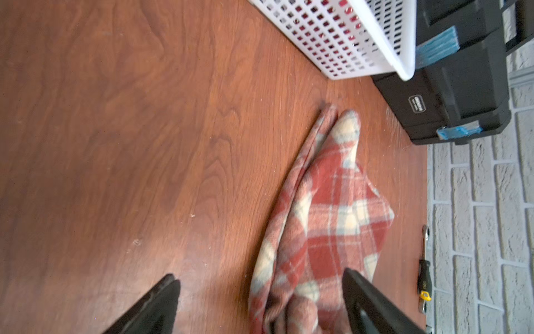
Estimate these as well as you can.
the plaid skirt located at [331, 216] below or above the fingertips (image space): above
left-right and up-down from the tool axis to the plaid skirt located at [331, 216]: 10.1cm right, then 9.2cm down
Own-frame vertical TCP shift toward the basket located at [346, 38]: up
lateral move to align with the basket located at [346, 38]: 9.7cm right
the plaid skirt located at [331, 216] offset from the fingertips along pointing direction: 15.6cm
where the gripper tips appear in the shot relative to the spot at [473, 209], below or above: below
